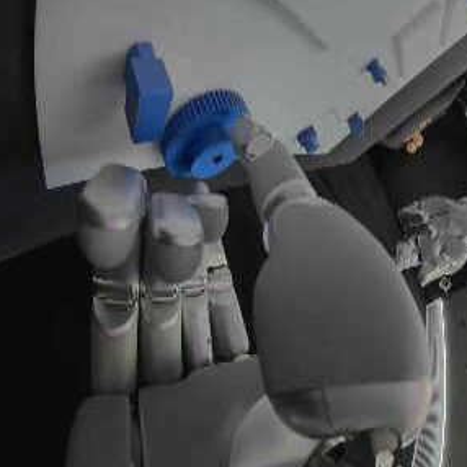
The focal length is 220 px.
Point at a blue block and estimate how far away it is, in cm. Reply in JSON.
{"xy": [149, 88], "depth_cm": 5.9}
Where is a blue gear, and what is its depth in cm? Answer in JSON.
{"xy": [198, 141], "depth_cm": 11.7}
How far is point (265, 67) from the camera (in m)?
0.12
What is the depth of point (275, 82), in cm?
13.2
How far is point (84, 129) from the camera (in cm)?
8.2
